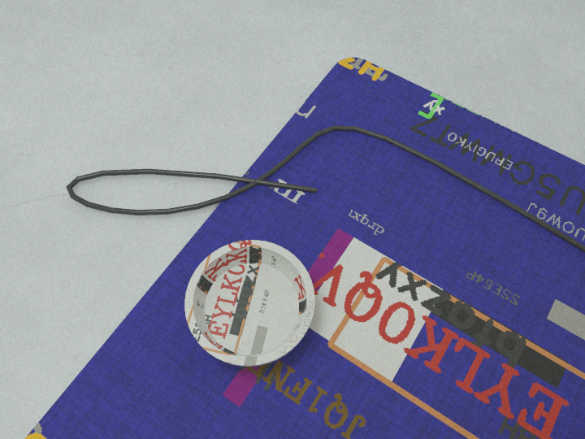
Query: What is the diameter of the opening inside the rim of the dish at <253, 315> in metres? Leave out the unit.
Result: 0.054
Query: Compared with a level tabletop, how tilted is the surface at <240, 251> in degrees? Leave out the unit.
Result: 79
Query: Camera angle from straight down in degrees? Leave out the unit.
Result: 27
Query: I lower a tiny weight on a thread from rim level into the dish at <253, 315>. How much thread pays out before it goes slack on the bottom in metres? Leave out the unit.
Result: 0.013
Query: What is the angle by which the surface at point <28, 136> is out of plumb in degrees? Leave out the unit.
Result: 90
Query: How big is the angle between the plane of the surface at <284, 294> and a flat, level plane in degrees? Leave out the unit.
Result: 0
